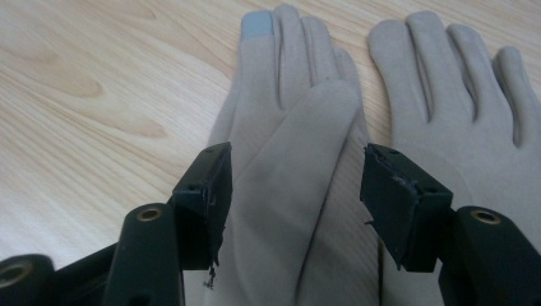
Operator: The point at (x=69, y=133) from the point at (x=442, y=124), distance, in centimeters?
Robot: 19
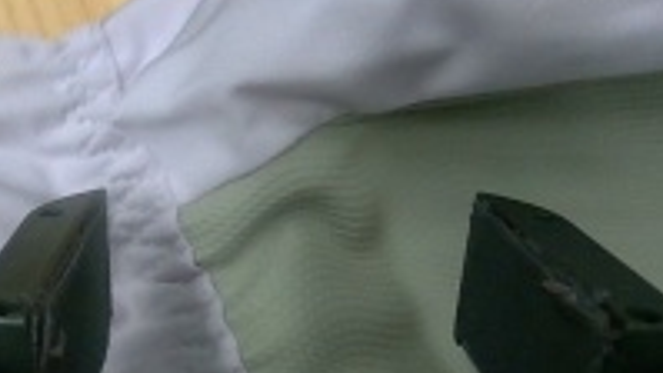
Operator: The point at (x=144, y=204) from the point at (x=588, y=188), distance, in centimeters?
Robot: 8
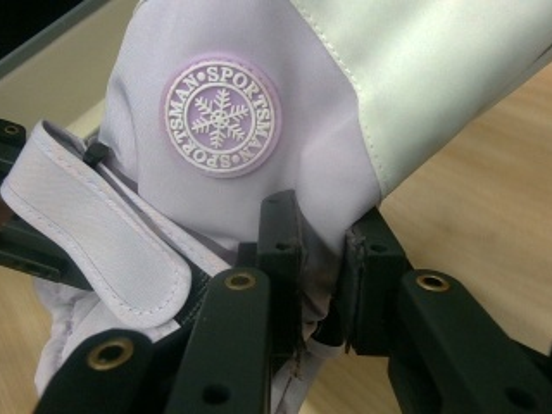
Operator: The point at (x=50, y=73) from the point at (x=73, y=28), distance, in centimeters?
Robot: 5
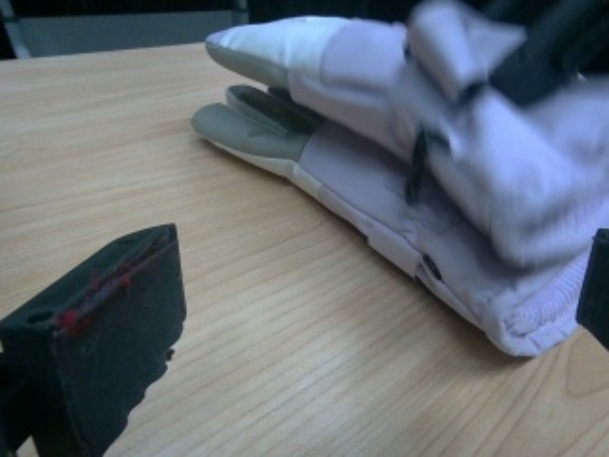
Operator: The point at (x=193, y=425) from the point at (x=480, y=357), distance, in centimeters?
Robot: 10
